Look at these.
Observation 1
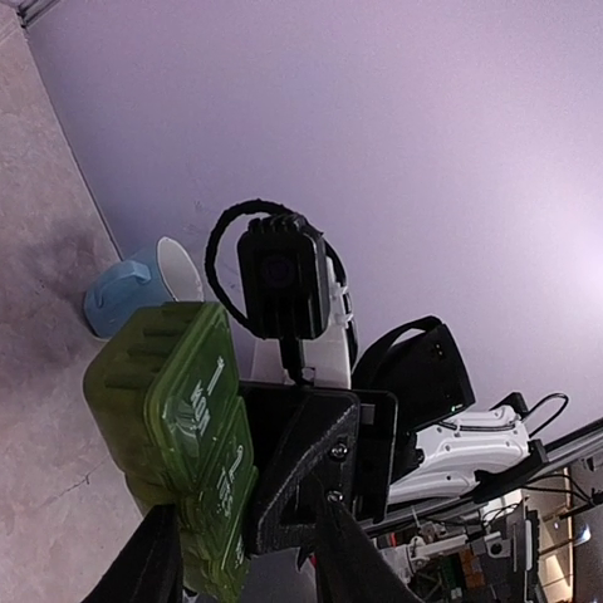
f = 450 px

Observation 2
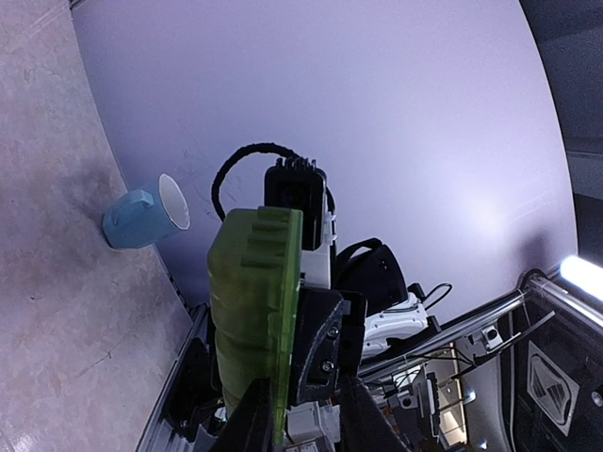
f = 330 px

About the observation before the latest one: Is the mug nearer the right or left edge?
left
